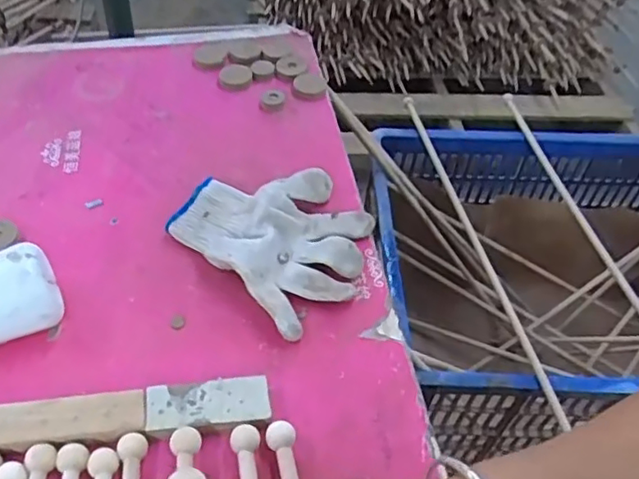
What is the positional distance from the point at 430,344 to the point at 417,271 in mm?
156

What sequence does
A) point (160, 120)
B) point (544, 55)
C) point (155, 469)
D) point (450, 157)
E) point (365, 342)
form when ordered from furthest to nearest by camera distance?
point (544, 55), point (450, 157), point (160, 120), point (365, 342), point (155, 469)

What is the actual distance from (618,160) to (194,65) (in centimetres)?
74.6

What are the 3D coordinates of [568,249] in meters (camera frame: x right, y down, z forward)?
(0.450, 0.019, 1.137)

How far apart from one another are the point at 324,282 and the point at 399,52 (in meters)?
1.23

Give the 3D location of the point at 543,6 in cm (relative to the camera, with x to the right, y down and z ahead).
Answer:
(53.4, -55.6, 149.5)

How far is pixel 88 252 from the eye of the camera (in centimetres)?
49.3

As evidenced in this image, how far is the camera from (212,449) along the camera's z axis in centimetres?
39.8

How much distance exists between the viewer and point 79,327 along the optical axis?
1.485 ft

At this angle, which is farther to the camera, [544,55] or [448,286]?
[544,55]

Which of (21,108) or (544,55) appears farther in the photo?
(544,55)

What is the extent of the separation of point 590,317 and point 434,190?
37.1 cm

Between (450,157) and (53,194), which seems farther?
(450,157)

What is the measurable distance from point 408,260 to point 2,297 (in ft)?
2.62

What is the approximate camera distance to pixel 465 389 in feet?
2.38

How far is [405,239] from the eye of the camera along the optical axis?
1093 millimetres

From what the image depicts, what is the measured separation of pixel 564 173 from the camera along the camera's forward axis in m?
1.08

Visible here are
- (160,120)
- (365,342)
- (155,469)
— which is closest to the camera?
(155,469)

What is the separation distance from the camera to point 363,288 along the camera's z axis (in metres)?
0.49

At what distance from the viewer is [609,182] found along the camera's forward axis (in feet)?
3.57

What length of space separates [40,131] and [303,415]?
387mm

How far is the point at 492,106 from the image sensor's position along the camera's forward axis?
1.52 meters

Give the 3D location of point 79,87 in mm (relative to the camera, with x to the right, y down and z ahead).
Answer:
(-251, -160, 631)
